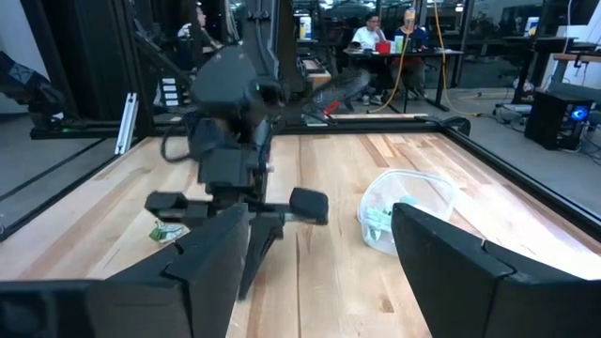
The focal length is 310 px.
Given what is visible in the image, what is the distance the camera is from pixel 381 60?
11.748ft

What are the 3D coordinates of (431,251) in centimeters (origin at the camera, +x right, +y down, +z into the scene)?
(3.6, 2.2, 8.2)

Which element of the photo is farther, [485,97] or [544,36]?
[485,97]

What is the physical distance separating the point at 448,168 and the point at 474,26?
4068mm

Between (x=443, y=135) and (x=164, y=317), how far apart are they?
0.79 meters

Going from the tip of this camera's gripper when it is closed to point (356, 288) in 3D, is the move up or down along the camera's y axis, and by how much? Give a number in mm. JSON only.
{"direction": "down", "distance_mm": 102}

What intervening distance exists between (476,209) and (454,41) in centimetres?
399.4

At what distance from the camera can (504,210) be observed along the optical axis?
432 millimetres

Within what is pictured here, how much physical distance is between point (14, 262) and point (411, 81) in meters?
3.89

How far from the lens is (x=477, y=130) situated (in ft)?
10.92

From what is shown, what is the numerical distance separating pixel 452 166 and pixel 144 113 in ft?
2.23

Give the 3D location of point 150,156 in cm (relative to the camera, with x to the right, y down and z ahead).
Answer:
(-30.5, -2.5, 62.8)

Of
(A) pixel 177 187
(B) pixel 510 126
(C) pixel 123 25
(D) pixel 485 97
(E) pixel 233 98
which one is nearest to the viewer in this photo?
(E) pixel 233 98

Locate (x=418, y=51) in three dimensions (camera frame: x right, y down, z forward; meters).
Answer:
(1.345, -1.318, 3.428)

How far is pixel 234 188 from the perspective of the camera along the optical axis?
0.29 metres

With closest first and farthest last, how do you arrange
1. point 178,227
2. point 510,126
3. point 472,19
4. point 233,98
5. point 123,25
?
point 233,98 → point 178,227 → point 123,25 → point 510,126 → point 472,19

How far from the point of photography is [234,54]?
0.930 ft

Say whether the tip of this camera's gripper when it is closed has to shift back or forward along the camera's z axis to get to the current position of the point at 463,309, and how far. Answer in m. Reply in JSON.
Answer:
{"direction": "back", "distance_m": 0.039}

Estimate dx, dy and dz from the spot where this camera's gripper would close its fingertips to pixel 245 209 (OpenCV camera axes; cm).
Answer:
(-2.8, -0.5, -0.9)

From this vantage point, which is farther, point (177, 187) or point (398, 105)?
point (398, 105)

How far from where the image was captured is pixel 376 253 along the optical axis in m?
0.35

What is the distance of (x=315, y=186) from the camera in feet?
1.66

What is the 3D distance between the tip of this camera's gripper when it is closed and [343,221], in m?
0.31

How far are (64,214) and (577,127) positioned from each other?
371.1 cm

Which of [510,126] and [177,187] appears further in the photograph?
[510,126]

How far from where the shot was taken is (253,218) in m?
0.30

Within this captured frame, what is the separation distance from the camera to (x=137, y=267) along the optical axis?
0.06 meters
